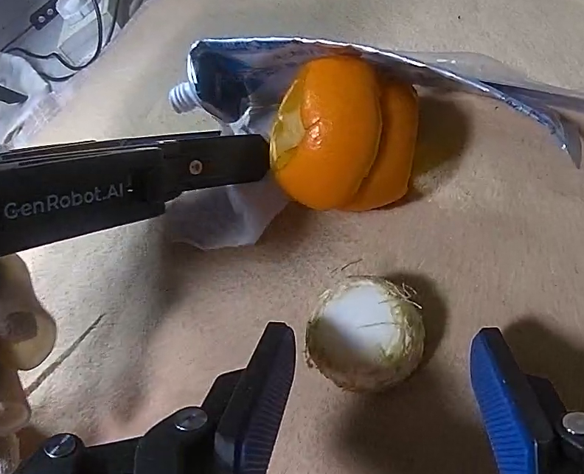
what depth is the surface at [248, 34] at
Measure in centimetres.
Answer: 24.1 cm
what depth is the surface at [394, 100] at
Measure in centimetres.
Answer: 13.5 cm
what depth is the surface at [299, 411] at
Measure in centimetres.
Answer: 14.1 cm
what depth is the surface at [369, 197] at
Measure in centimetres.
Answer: 14.5 cm
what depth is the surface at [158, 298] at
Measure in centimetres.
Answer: 18.3 cm
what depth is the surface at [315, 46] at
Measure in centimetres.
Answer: 13.6 cm
